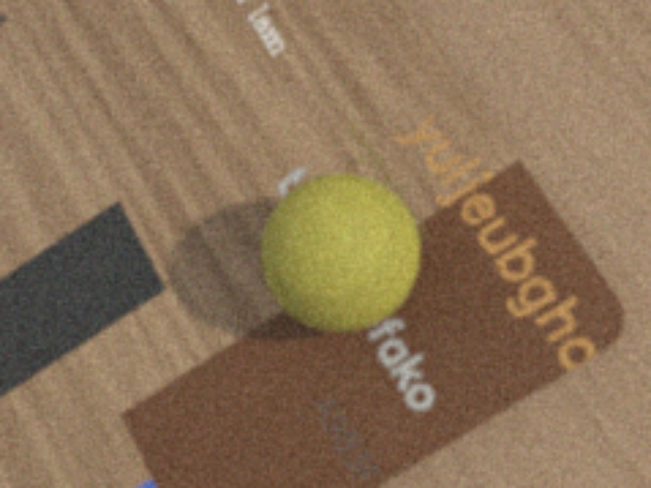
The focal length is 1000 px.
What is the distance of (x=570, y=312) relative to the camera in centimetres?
27.5

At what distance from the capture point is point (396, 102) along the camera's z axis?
0.31m

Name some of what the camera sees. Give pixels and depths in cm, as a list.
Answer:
- ball [339, 252]: 25.2 cm

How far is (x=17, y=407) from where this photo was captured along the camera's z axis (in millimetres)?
307

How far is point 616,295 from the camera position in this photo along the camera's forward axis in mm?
273

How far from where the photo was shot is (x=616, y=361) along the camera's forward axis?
27.1cm

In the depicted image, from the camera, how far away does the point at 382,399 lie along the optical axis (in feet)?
0.92
